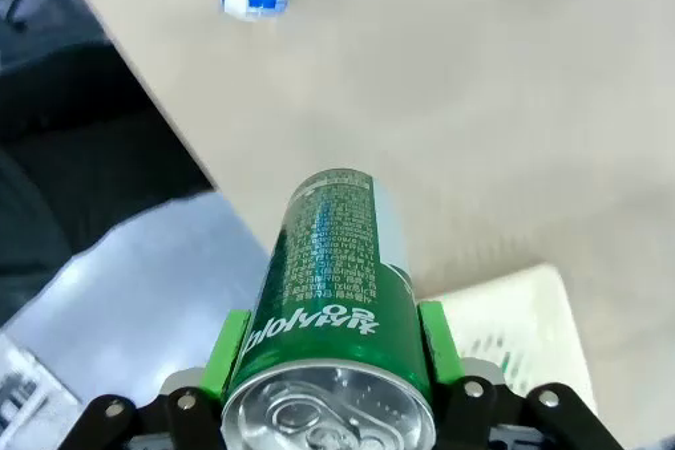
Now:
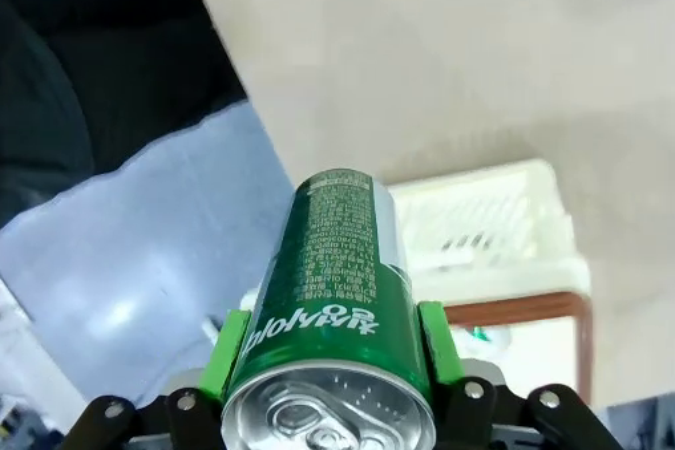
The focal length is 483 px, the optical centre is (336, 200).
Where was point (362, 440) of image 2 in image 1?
moved
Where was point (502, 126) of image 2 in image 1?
[504, 239]
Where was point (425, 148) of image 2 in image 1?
[432, 268]
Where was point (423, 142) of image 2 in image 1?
[429, 264]
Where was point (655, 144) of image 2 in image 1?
[656, 227]
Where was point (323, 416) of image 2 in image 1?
moved
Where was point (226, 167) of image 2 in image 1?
[245, 240]
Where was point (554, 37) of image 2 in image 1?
[545, 150]
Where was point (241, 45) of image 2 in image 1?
[238, 195]
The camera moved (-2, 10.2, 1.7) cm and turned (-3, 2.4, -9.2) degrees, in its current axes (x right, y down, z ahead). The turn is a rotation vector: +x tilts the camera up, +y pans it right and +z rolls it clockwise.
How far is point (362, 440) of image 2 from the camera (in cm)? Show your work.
Same point in image 1: it moved, so can't triangulate
Estimated depth ≈ 10.8 cm
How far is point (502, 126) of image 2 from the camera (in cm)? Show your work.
Same point in image 1: (504, 239)
Lens distortion: too large to triangulate
Estimated depth ≈ 41.2 cm
